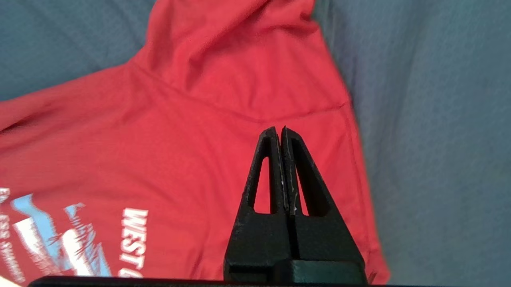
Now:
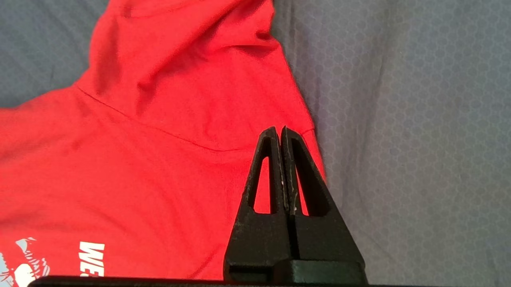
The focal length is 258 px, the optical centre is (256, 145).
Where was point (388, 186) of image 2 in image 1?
[418, 159]
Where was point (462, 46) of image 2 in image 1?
[492, 28]
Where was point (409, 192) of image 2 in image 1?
[439, 164]
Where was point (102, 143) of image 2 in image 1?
[151, 115]
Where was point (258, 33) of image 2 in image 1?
[301, 14]
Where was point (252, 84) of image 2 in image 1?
[294, 61]
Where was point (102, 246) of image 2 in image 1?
[145, 213]
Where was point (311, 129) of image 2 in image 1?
[347, 103]
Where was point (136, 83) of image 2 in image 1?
[187, 60]
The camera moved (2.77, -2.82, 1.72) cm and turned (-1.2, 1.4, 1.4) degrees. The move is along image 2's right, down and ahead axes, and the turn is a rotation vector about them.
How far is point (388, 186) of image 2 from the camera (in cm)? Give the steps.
Same point in image 1: (418, 159)
Lens distortion: small
Without the rotation = (418, 159) rotated by (1.2, -1.4, -1.4) degrees = (409, 150)
Shift in y = 150 - 186 = -36 px
Pixels from centre = 150 - 145 = 5 px
Depth = (focal length * move down - pixels from centre * move ahead) / shift = (258 * (-2.82) - 5 * 1.72) / (-36) = (-727.56 - 8.6) / (-36) = -736.16 / (-36) = 20.4 cm
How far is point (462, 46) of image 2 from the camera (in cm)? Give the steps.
Same point in image 1: (492, 28)
Lens distortion: small
Without the rotation = (492, 28) rotated by (1.2, -1.4, -1.4) degrees = (480, 18)
Shift in y = 18 - 46 = -28 px
Pixels from centre = 18 - 145 = -127 px
Depth = (focal length * move down - pixels from centre * move ahead) / shift = (258 * (-2.82) - (-127) * 1.72) / (-28) = (-727.56 - (-218.44)) / (-28) = -509.12 / (-28) = 18.2 cm
